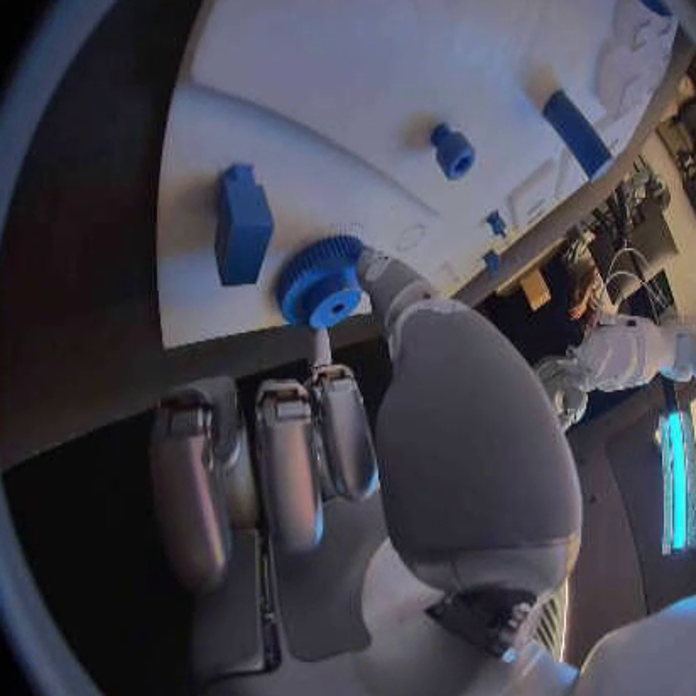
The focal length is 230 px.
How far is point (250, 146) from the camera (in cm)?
5.1
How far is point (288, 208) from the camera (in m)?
0.080
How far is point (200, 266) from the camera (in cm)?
7.3
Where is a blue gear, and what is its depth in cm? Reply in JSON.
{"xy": [318, 289], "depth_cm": 12.1}
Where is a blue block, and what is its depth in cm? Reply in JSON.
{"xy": [245, 227], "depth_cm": 4.9}
